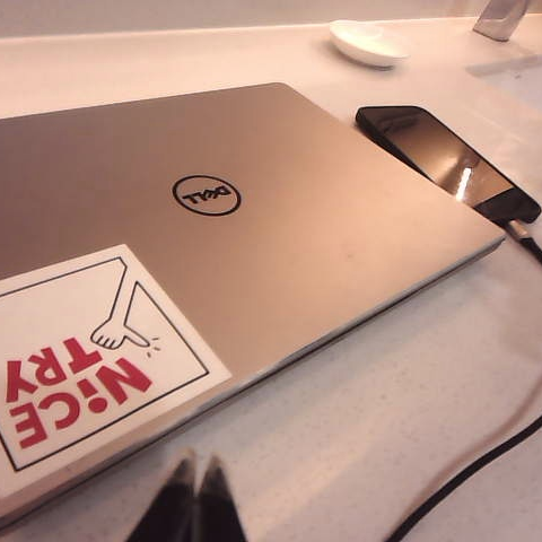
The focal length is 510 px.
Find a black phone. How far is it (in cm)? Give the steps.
Position in the image: (448, 163)
Edge pixels: (371, 106), (534, 220)
Apparent span = sqrt((534 - 371)^2 + (220 - 106)^2) = 199 px
True span: about 17.1 cm
Distance from the camera = focal length * true span / apparent span = 510 * 17.1 / 199 = 43.8 cm
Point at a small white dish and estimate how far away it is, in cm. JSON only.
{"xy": [370, 43], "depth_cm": 61.5}
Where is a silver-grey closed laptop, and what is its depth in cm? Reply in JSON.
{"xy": [160, 259], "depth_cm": 25.1}
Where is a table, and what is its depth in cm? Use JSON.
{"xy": [351, 429], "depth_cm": 22.7}
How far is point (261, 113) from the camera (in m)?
0.39
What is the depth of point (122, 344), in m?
0.21
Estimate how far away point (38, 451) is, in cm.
17.1
